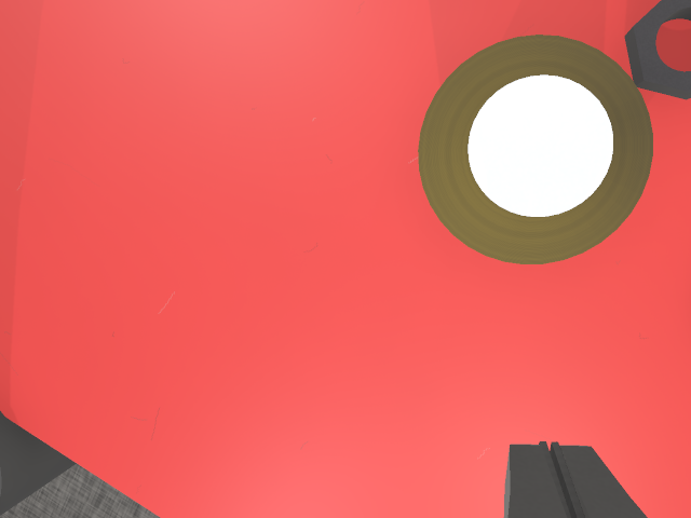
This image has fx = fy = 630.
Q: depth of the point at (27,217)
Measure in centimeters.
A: 36.1 centimeters
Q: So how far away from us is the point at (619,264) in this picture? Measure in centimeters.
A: 28.5 centimeters
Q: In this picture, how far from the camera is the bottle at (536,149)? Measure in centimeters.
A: 13.4 centimeters
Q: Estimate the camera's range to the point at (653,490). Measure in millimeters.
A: 295 millimeters
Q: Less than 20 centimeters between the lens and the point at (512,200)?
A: Yes
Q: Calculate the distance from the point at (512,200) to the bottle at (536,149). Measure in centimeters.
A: 1.2 centimeters
